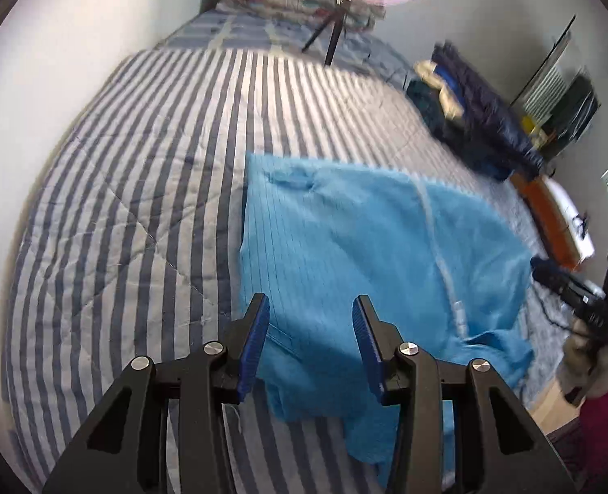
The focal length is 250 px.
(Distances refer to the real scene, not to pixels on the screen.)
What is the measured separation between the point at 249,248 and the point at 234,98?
0.879ft

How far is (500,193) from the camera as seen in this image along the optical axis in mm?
448

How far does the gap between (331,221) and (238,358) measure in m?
0.139

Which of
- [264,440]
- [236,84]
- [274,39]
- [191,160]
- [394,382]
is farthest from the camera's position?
[274,39]

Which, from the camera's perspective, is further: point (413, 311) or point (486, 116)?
point (486, 116)

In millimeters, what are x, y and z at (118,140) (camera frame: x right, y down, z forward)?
(-218, -123, 215)

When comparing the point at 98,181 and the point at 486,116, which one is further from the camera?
the point at 486,116

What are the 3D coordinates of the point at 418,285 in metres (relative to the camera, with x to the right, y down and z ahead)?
(0.094, 0.032, 0.192)

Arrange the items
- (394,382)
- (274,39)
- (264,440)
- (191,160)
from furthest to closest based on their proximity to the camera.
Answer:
(274,39), (191,160), (264,440), (394,382)

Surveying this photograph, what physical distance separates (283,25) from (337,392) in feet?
3.519

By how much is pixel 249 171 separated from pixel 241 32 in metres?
0.672

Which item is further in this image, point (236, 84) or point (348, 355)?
point (236, 84)

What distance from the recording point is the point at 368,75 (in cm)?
57.9

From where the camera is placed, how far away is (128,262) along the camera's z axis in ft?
0.550

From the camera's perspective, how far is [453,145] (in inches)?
17.26

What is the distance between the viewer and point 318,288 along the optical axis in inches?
6.46

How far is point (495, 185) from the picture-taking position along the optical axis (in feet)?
1.499

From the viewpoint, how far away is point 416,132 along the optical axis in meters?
0.442

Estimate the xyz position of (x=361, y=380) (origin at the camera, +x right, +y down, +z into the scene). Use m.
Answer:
(0.038, 0.089, 0.147)

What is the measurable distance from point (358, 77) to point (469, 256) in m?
0.505

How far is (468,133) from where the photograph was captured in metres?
0.392

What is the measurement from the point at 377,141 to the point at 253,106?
0.201 metres

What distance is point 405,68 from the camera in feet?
2.755
